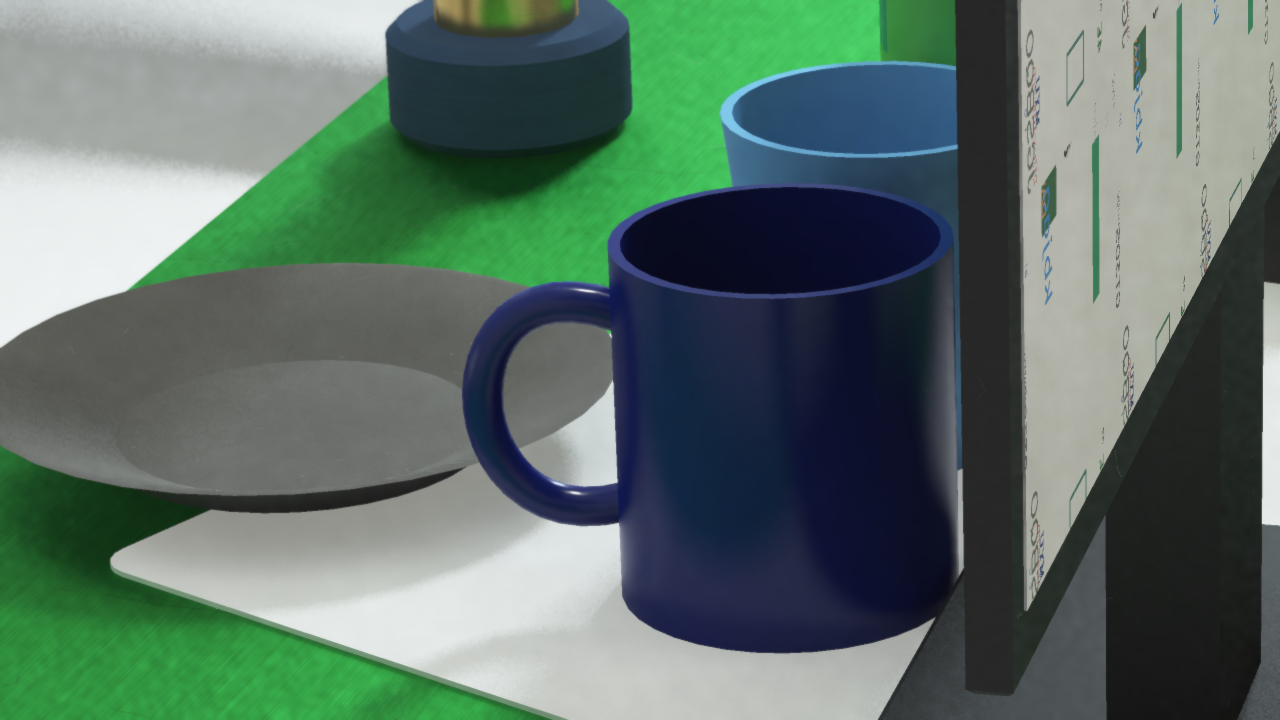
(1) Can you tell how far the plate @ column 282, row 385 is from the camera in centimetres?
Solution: About 135 cm from the camera.
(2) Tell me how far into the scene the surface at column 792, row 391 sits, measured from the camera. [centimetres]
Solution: About 116 cm from the camera.
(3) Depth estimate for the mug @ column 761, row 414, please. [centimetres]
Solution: It's roughly 116 cm from the lens.
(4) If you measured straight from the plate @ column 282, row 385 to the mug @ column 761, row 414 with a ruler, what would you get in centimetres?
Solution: It's about 23 cm.
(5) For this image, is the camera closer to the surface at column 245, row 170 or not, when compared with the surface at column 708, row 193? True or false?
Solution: False
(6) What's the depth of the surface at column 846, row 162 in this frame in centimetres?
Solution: 124 cm or so.
